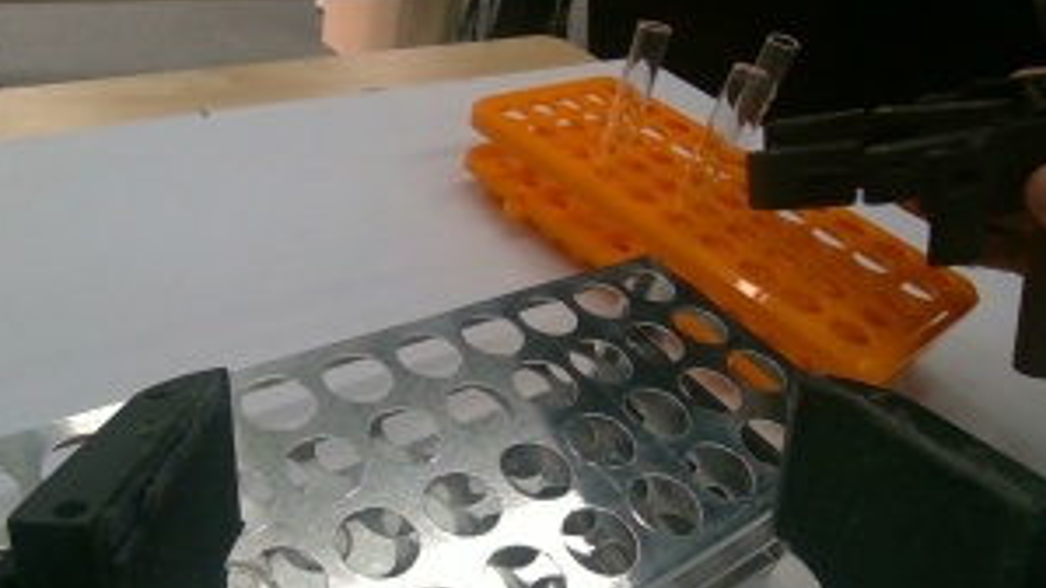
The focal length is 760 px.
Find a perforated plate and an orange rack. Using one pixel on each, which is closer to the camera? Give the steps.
Perforated plate: at (509, 456), depth ~ 19.1 cm
Orange rack: at (809, 274), depth ~ 33.7 cm
Compare the depths: 19.1 < 33.7
Answer: perforated plate
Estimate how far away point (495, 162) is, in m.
0.419
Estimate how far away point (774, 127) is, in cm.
33.5
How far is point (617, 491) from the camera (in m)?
0.189
